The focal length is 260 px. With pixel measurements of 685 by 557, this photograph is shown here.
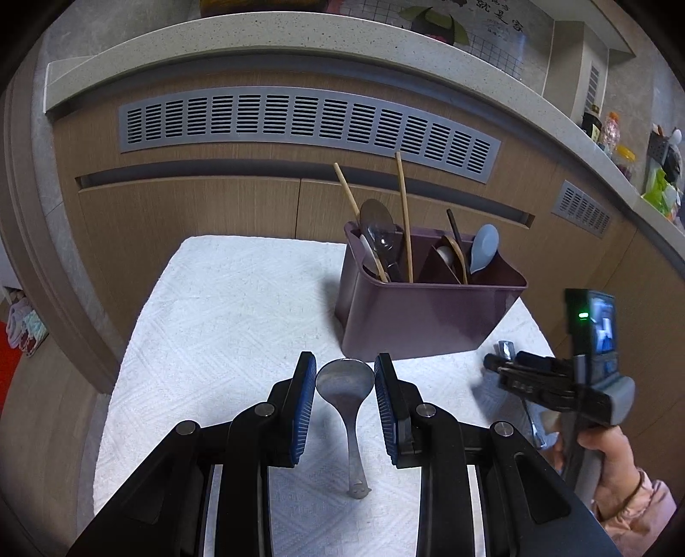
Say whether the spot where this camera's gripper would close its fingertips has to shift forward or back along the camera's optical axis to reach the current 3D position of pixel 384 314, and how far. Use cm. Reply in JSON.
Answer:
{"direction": "forward", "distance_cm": 7.4}

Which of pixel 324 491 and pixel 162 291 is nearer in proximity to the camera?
pixel 324 491

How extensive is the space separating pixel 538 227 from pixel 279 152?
1.623 ft

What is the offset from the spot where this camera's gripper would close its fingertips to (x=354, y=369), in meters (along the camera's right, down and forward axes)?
(0.006, 0.006, 0.001)

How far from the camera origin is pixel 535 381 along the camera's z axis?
0.575ft

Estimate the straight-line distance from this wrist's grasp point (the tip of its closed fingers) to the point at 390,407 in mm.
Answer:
51

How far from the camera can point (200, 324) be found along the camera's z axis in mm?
242

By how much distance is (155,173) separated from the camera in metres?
0.300

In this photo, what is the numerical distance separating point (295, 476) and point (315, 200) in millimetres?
339

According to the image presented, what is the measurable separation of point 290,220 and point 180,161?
7.69 inches

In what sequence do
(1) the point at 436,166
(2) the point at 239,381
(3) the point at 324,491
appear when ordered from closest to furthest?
(3) the point at 324,491 → (2) the point at 239,381 → (1) the point at 436,166

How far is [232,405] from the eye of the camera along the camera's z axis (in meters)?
0.191

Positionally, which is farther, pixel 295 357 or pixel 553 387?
pixel 295 357

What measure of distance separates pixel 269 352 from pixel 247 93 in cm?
31.1

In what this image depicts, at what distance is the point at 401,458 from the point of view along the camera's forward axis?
0.066 meters

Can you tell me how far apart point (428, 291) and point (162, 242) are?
16.70 inches

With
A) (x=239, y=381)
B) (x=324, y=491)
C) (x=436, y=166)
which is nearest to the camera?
(x=324, y=491)

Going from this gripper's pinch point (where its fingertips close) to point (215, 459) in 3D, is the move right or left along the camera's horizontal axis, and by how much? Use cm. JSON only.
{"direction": "left", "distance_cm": 3.8}

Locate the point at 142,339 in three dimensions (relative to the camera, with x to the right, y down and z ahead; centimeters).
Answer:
(-20.5, 5.1, 20.8)

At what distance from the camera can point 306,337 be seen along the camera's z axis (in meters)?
0.261

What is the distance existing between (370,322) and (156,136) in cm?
38.0

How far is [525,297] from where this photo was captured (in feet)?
1.801

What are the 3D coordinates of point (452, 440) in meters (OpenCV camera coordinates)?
(0.031, 0.043, 0.061)

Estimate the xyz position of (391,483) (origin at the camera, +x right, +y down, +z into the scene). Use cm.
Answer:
(3.8, 15.2, 16.4)

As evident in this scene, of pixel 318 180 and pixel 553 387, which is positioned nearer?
pixel 553 387

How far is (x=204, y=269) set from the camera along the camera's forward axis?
302mm

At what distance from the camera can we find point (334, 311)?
29.3 cm
